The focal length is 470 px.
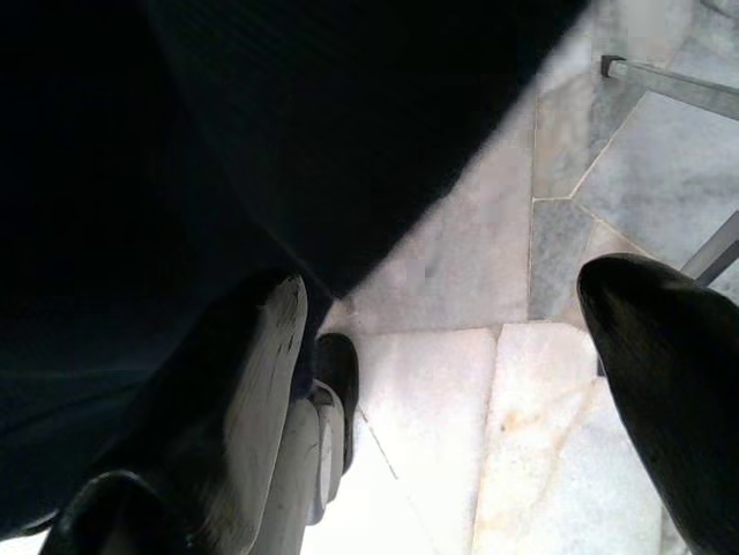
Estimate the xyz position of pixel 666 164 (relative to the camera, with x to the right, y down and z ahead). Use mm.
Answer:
(386, -141, 607)

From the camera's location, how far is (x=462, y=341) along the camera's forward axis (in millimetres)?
615

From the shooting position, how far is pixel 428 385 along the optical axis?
2.025ft

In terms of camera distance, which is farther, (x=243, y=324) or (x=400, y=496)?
(x=400, y=496)

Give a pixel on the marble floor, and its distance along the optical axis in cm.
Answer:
[508,383], 61.5 cm

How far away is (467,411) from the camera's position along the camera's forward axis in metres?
0.616

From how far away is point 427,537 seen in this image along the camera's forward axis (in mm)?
620

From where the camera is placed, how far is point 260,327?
71 millimetres

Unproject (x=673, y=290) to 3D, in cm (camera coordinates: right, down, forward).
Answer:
(4.8, 0.3, 7.4)

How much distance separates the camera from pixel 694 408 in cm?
6.4

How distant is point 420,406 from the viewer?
2.027 feet

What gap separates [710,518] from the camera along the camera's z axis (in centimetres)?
6.2

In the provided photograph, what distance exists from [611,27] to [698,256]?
32.5 cm

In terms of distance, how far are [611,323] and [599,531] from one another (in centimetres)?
67.6

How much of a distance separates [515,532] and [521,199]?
440 mm

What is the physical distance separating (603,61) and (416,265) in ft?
1.173

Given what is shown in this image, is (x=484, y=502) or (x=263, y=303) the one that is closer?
(x=263, y=303)
